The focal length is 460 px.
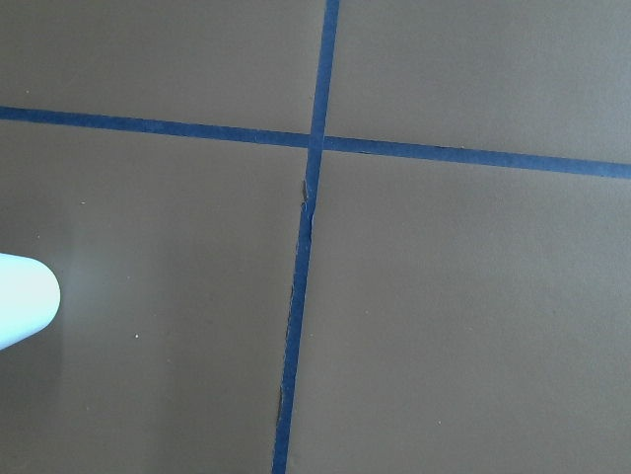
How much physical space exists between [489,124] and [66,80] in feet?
1.038

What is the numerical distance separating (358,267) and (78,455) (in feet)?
0.826

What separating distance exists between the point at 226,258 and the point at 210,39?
0.163 meters

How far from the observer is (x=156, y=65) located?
1.120 ft

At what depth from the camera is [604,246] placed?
31.8cm

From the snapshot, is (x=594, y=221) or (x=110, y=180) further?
(x=110, y=180)

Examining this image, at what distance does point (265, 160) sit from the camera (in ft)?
1.098

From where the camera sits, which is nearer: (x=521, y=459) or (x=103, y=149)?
(x=521, y=459)

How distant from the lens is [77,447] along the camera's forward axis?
33.9 cm

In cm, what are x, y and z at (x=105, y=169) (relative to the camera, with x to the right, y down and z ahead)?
(-15.8, -5.0, 34.2)

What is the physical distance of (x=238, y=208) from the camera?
13.19 inches

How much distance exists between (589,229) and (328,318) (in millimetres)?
193

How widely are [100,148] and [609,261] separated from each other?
0.378 meters

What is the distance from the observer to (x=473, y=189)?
32.4 centimetres

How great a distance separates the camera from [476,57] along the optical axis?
1.070 ft

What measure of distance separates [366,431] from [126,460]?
7.02 inches

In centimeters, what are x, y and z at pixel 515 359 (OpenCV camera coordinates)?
(13.9, 8.7, 32.0)

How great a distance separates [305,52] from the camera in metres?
0.334

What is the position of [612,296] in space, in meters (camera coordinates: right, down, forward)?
(0.206, 0.043, 0.317)

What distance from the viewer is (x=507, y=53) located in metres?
0.325
